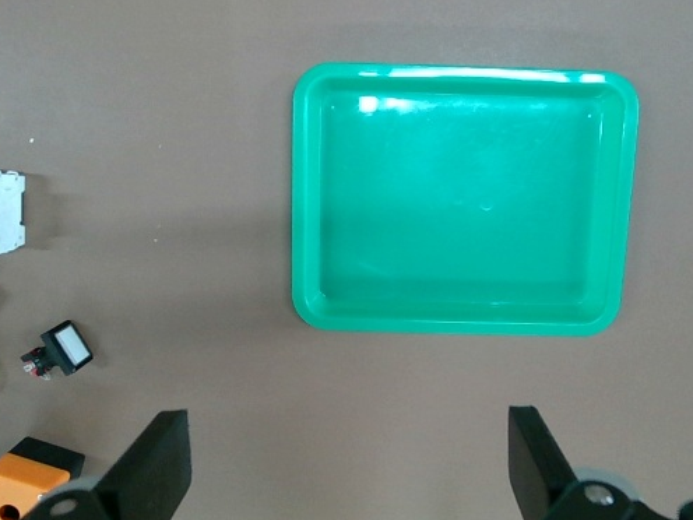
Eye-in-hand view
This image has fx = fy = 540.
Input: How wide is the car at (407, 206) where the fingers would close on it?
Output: I can't spot any car.
Input: Can the camera see the green tray right now? Reply YES or NO.
Output: YES
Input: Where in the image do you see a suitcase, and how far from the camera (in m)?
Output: I don't see any suitcase in this image.
